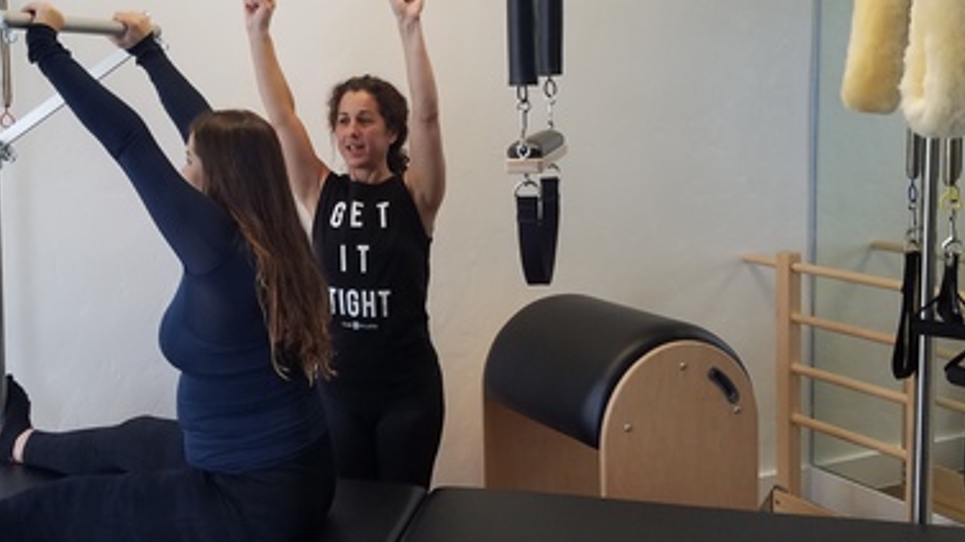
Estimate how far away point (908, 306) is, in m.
2.466
